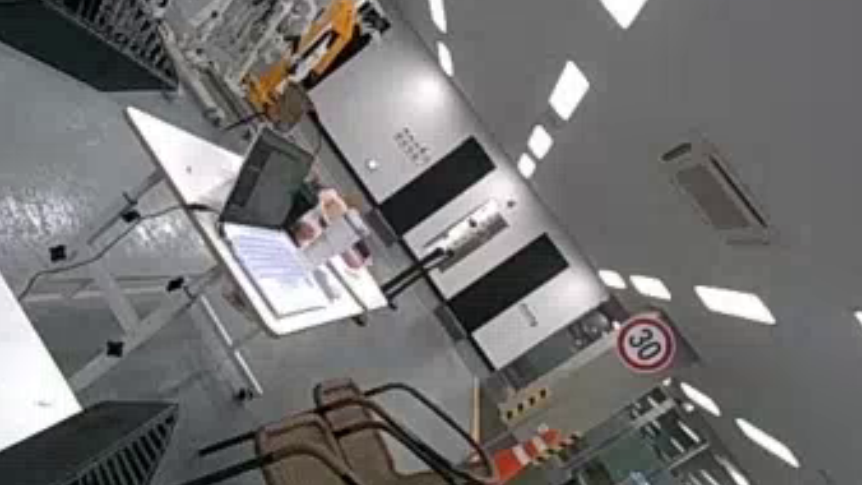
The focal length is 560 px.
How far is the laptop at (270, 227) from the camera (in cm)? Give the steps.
Physical size: about 38.6 cm
Edges: (260, 134), (280, 314)
Apparent size = sqrt((280 - 260)^2 + (314 - 134)^2) = 181 px
Depth = focal length * physical size / apparent size = 560 * 38.6 / 181 = 119.4 cm
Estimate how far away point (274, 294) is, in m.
1.182
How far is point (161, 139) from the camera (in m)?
1.246
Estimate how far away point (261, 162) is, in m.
1.232
